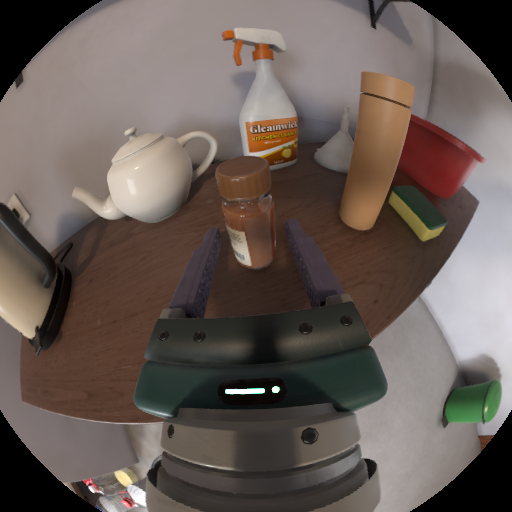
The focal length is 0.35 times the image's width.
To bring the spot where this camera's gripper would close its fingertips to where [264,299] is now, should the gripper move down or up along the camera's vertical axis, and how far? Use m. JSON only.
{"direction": "down", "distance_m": 0.064}

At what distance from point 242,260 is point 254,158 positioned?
9.4 centimetres

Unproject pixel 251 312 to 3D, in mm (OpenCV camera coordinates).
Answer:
(-4, 51, 158)

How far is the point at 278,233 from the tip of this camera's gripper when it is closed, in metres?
0.054

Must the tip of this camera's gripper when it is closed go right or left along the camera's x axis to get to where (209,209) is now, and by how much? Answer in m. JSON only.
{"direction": "left", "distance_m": 0.066}

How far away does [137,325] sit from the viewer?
0.155 m

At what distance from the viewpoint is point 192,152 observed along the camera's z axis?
0.326 metres

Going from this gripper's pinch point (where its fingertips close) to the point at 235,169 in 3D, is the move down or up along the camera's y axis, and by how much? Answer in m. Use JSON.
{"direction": "up", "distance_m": 0.035}

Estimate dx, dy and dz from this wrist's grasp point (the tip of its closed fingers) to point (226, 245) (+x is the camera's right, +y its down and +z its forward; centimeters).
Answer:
(-3.2, 1.1, 4.2)

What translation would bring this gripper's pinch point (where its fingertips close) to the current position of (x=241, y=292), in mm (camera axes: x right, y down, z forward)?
(-11, 59, 4)

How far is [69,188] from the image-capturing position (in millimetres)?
227

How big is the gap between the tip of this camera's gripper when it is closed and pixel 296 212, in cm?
9.3

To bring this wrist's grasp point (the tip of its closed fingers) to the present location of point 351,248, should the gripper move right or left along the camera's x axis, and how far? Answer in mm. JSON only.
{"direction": "right", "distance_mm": 113}

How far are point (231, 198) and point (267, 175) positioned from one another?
29 mm

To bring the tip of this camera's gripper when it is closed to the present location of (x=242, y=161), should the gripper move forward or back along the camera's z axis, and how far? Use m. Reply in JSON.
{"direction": "back", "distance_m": 0.049}

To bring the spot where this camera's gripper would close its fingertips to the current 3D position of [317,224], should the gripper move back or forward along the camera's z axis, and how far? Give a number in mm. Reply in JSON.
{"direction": "forward", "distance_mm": 49}

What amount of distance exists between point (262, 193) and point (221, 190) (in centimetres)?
2.9

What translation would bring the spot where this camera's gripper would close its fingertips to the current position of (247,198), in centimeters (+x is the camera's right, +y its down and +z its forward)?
(-0.3, -1.5, -5.1)

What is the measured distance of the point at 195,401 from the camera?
0.120 ft

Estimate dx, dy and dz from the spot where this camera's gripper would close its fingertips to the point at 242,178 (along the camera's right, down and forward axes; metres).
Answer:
(-0.005, -0.024, -0.063)
